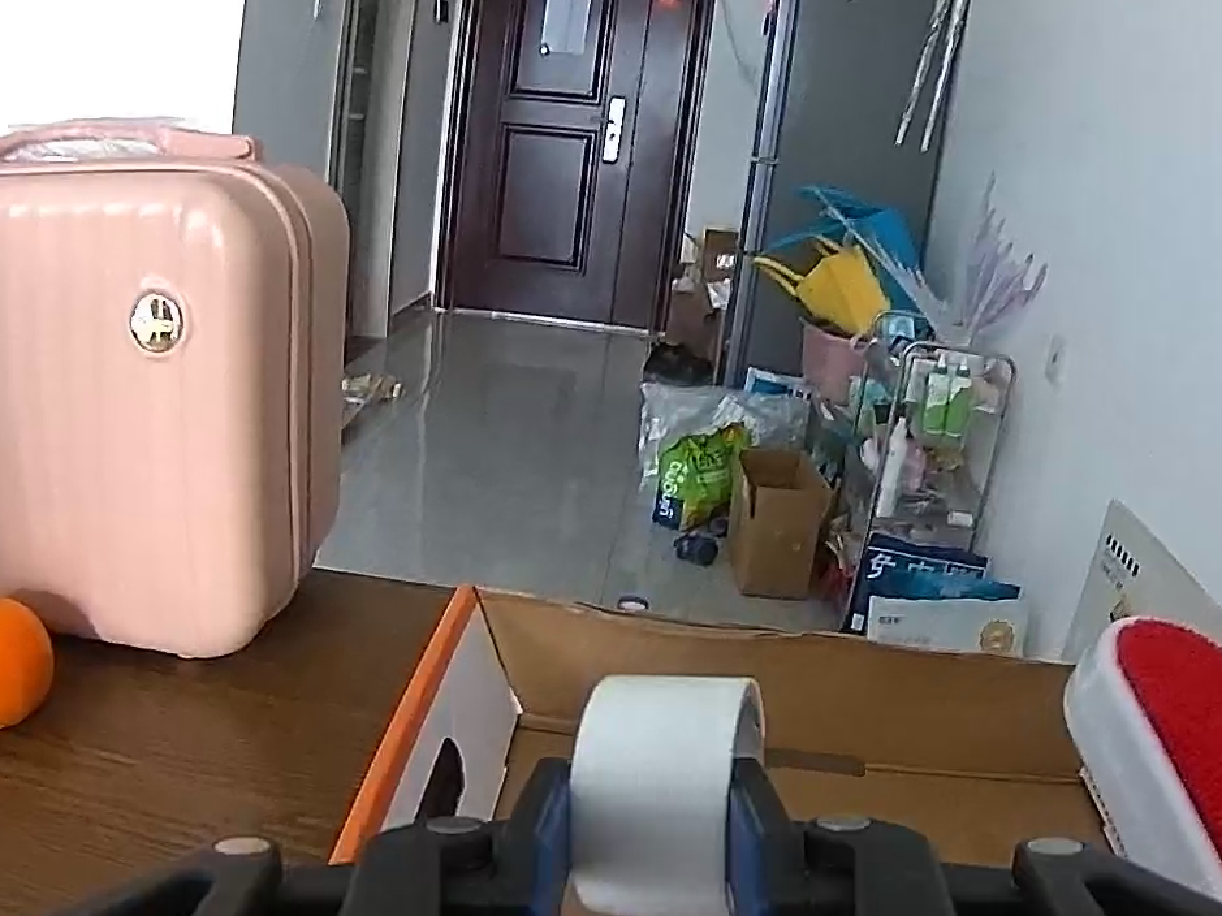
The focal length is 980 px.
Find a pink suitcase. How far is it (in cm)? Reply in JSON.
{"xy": [117, 301], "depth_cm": 36.3}
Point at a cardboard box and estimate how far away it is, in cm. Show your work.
Pixel: (782, 501)
Endpoints: (730, 518), (821, 528)
Size in pixels = √((821 - 730)² + (528 - 518)²) = 92 px
Physical size ≈ 22.6 cm
Depth = focal length × physical size / size in pixels = 980 × 22.6 / 92 = 240.7 cm
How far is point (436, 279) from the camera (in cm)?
469.4
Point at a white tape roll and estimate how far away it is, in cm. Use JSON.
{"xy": [659, 742], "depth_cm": 13.3}
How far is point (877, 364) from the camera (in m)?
2.13
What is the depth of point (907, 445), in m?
1.98
